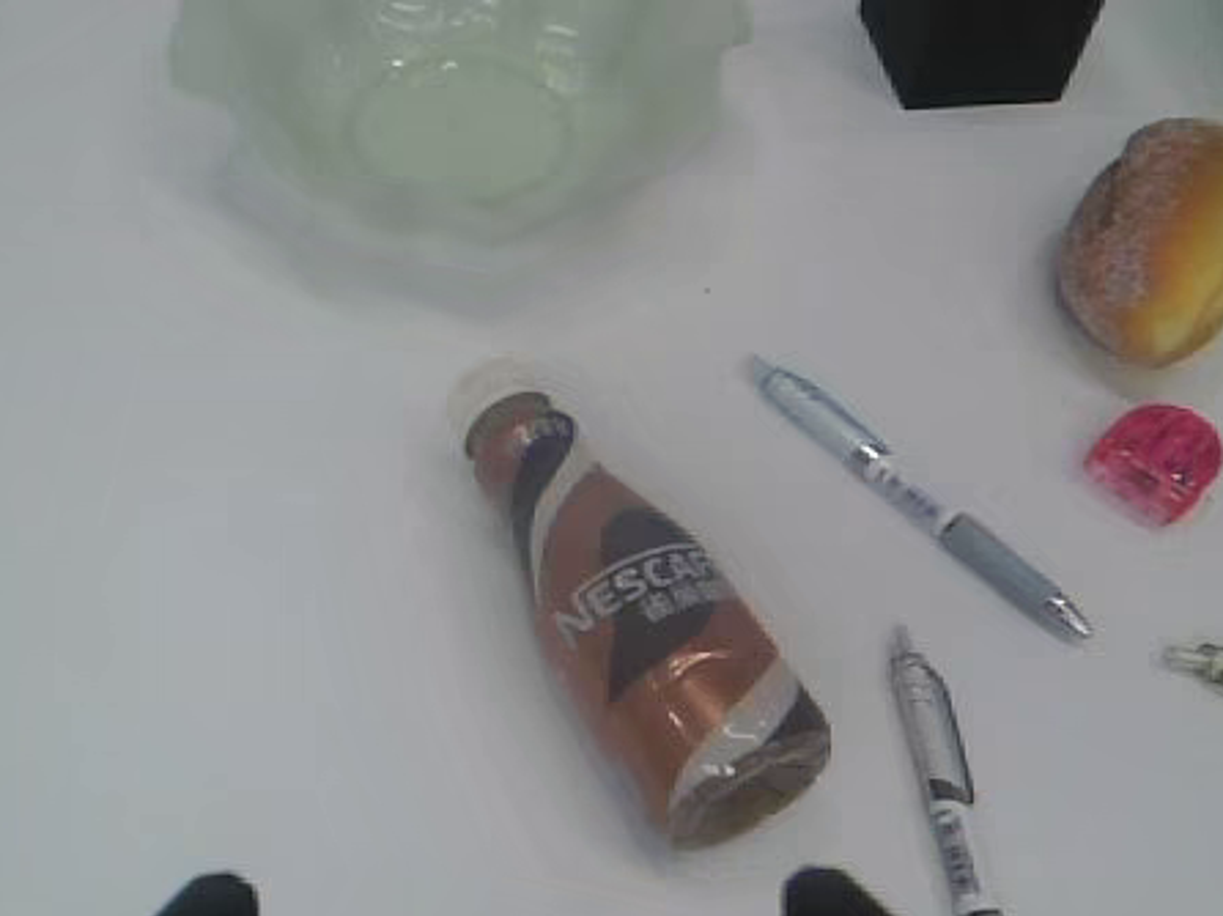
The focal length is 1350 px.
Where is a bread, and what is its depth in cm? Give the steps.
Location: (1164, 239)
Endpoints: (1111, 349), (1221, 128)
Size in the image = √((1221 - 1111)² + (349 - 128)²) = 247 px
Real size ≈ 8.9 cm
Distance from the camera = focal length · real size / size in the image = 1350 · 8.9 / 247 = 48.6 cm
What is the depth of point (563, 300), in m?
0.512
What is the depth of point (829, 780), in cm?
40.5
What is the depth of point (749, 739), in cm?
35.3
